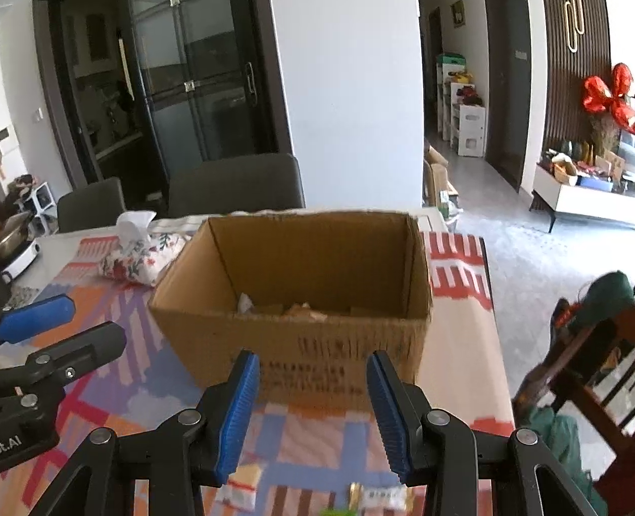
From where the picture was taken, the surface at [455, 84] is about ten feet away.
From where the picture was taken, the surface at [371, 162] is about four feet away.
From where the picture was taken, the surface at [197, 95] is about four feet away.
From where the picture was taken, the surface at [327, 7] is about three feet away.
From where the picture was taken, the surface at [494, 256] is about five feet away.
The straight-line distance between the surface at [197, 95] and the surface at [573, 312] is five feet.
The surface at [434, 268] and the surface at [327, 7] are four feet apart.
